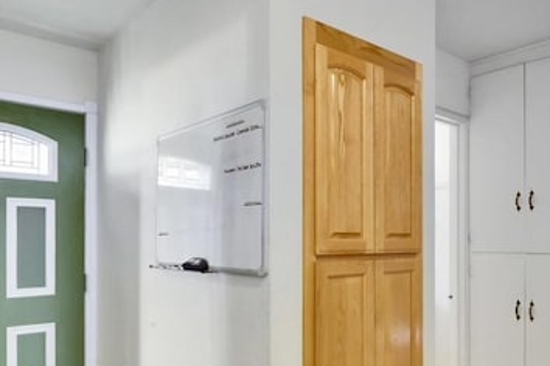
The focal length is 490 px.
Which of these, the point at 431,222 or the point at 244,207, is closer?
the point at 244,207

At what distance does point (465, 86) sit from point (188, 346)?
7.95 ft

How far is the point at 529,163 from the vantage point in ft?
9.41

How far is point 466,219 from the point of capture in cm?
318

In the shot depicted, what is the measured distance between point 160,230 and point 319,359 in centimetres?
112

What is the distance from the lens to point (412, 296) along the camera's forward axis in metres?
2.20

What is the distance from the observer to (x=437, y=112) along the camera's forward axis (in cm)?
308

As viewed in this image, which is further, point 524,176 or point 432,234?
point 524,176

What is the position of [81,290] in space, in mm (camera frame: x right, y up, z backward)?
(-1227, -716, -3364)

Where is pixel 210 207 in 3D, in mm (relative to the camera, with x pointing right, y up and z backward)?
(-266, -111, -2182)

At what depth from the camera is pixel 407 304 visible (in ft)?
7.15

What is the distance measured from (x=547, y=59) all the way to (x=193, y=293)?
247 centimetres

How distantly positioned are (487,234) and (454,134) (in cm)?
74

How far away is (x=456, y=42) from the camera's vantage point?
9.84ft

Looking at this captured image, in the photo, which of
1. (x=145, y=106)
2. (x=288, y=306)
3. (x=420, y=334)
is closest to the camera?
(x=288, y=306)

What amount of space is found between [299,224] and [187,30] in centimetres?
115

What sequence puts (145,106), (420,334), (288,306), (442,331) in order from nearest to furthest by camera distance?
(288,306) < (420,334) < (145,106) < (442,331)

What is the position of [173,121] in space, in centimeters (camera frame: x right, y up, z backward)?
(-47, 29, -254)

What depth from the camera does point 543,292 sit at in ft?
8.85

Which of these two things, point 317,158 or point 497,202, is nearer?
point 317,158

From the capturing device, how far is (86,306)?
11.0ft

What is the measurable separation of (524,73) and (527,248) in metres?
1.12

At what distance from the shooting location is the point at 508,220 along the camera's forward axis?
116 inches
